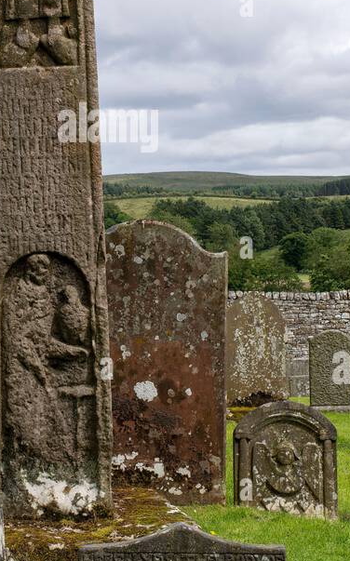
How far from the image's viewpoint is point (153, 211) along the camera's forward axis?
192 ft

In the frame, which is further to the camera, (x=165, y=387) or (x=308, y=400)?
(x=308, y=400)

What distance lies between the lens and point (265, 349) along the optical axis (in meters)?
16.4

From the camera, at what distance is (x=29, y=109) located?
6.18 meters

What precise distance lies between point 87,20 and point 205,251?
10.9 feet

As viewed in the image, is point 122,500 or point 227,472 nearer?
point 122,500

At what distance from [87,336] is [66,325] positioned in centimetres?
15

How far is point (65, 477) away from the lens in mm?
6408

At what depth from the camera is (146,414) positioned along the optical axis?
9079mm

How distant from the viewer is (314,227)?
5106cm

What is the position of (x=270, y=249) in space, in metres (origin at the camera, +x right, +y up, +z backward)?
(4.16, 1.37, -48.14)

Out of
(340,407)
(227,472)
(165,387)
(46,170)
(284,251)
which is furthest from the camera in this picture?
(284,251)

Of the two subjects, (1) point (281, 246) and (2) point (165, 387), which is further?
(1) point (281, 246)

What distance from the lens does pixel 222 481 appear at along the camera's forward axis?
915cm

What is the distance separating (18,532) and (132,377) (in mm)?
3073

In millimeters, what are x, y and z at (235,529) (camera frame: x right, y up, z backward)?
(425, -1757, -7991)

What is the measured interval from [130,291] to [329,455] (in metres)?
2.04

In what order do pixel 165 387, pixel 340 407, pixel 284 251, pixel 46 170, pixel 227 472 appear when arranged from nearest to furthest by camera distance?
pixel 46 170
pixel 165 387
pixel 227 472
pixel 340 407
pixel 284 251

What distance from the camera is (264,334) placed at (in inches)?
647

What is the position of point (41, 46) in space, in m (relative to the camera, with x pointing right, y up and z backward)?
(-0.78, 1.36, -6.23)

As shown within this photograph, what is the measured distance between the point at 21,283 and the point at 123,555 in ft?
7.15

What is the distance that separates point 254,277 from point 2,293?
2899 cm

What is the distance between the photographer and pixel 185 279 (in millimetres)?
9122
